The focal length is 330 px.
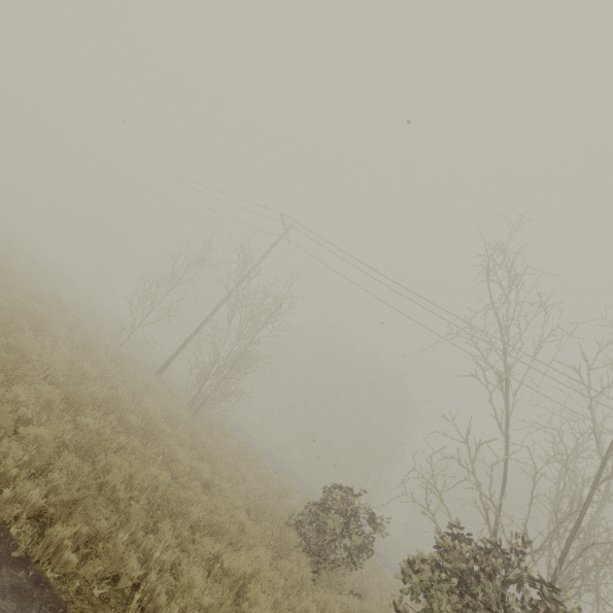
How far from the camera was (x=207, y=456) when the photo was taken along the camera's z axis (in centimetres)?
1021

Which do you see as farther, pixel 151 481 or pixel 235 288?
pixel 235 288

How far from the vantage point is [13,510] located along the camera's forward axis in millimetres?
3731

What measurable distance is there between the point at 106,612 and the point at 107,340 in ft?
49.2

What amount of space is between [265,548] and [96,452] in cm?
428

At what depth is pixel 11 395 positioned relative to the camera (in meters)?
5.54

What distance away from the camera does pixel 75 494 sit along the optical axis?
4.12 metres

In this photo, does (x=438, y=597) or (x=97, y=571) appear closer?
(x=97, y=571)

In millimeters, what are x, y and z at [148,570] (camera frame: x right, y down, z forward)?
(-2184, 3657, 4387)

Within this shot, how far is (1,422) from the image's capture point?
179 inches

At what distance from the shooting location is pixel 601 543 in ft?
21.9

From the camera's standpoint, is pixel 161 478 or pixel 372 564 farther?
pixel 372 564

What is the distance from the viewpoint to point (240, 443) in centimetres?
1813

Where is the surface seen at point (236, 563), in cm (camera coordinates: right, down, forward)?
(-119, 436, 542)

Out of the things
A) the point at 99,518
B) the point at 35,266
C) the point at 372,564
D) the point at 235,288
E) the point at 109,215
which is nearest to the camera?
the point at 99,518

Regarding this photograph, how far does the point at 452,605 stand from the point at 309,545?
5.11 metres

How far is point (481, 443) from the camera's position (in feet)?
30.0

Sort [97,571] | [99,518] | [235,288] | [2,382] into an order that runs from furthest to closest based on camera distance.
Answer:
[235,288] > [2,382] > [99,518] > [97,571]

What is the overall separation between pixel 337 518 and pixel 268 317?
402 inches
